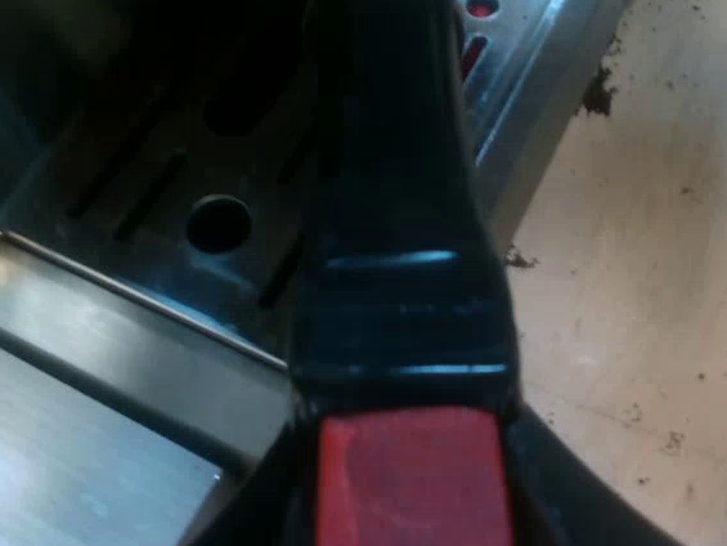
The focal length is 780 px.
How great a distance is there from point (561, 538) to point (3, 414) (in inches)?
6.93

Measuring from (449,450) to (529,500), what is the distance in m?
0.011

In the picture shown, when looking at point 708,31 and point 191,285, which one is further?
point 708,31

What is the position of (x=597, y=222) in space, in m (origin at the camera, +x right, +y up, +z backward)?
(0.086, 0.019, -0.287)

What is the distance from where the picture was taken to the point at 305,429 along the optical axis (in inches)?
3.52

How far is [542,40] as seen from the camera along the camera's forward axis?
0.833 feet

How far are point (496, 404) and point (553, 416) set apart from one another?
0.174m

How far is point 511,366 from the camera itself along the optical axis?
3.48 inches

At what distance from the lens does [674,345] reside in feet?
0.863

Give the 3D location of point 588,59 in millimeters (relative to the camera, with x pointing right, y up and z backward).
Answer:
(78, 74, -271)

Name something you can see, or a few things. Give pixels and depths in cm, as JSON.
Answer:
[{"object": "pale table", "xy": [649, 286], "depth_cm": 27.4}]

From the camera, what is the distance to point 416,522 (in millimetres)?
81

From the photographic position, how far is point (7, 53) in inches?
8.39

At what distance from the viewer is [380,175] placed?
103 mm

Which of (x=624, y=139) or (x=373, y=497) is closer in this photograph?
(x=373, y=497)

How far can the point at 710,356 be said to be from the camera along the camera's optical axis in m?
0.261

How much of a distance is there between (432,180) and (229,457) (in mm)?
123

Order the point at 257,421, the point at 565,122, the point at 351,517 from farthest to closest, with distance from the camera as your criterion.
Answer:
1. the point at 565,122
2. the point at 257,421
3. the point at 351,517
